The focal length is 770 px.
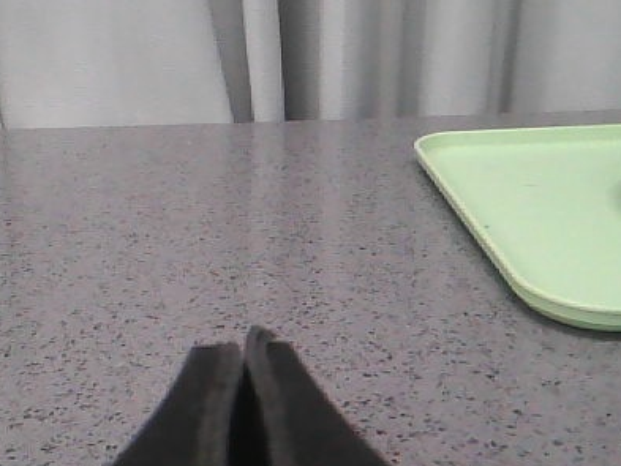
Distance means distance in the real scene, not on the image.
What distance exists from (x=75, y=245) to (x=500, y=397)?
235mm

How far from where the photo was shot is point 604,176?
19.60 inches

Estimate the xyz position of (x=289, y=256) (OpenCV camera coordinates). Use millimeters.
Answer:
(-10, 12, 393)

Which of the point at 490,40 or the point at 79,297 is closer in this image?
the point at 79,297

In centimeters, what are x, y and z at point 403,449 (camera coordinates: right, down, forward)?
(2.9, 6.9, 25.4)

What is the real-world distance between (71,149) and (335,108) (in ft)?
0.726

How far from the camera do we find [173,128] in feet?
2.062

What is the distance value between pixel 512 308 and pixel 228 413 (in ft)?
0.859

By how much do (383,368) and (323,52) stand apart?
15.75 inches

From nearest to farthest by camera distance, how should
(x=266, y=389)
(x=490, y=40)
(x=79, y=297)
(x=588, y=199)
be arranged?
(x=266, y=389) < (x=79, y=297) < (x=588, y=199) < (x=490, y=40)

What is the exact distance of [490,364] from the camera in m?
0.300

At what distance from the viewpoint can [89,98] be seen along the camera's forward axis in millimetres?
630

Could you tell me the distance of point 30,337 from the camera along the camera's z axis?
0.317 metres

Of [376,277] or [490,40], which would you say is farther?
[490,40]

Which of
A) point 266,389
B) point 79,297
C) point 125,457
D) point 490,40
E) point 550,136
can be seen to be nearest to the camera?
point 125,457

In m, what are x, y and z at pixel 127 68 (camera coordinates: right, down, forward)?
(-0.150, -0.135, 0.621)

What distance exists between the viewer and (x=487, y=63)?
0.659 meters

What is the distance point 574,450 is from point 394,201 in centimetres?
23.1

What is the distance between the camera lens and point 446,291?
357 millimetres

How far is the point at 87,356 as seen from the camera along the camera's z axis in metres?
0.304

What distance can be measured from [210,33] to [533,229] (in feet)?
1.054

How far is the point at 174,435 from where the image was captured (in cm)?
8.9

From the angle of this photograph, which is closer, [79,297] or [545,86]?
[79,297]
